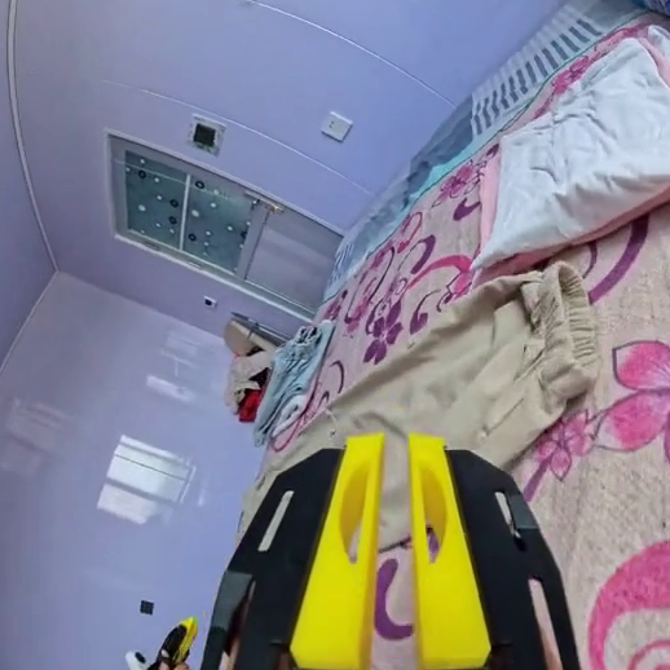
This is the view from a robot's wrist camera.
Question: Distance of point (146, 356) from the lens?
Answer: 282.1 centimeters

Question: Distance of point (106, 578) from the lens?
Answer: 197.0 centimeters

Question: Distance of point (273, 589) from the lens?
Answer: 6.1 centimeters

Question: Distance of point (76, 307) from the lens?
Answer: 272.5 centimeters

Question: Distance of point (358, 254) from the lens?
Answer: 129.6 centimeters

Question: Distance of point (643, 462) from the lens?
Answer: 15.3 centimeters

